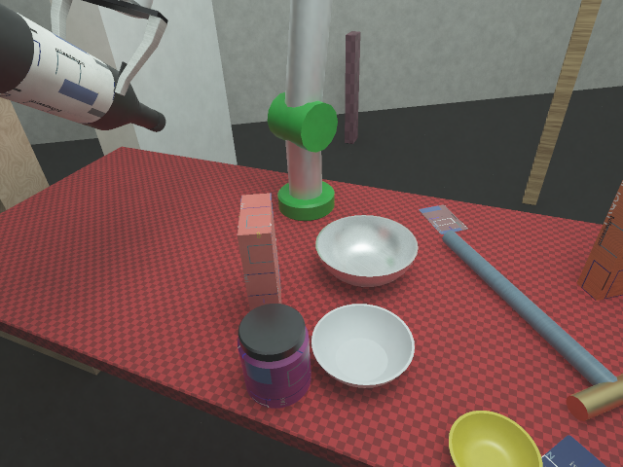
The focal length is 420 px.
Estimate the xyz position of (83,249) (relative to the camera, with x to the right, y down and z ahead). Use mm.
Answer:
(-401, 28, 739)

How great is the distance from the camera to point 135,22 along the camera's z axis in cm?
112.2

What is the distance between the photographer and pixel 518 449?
0.42 m

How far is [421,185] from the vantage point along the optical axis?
2256 millimetres

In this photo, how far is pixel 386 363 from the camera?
517 millimetres

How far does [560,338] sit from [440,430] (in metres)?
0.20

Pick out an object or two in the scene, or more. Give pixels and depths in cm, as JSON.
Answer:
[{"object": "hammer", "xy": [574, 354], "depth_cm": 49.6}, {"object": "bowl", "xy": [366, 249], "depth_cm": 69.7}, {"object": "bottle", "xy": [64, 79], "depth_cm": 40.5}, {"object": "box", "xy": [259, 250], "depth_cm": 48.0}]

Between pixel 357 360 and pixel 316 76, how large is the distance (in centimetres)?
43.3

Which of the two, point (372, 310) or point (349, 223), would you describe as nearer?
point (372, 310)

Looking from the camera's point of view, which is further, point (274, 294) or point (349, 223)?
point (349, 223)

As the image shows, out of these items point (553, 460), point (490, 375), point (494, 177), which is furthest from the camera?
point (494, 177)

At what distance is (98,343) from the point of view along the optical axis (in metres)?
0.56

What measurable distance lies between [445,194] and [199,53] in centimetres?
138.1

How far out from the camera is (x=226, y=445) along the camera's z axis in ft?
3.76

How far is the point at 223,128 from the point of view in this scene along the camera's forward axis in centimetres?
159.6

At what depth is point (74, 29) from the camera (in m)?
1.08

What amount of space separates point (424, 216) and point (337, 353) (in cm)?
35.8

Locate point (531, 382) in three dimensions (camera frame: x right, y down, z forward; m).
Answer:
(0.257, 0.175, 0.492)
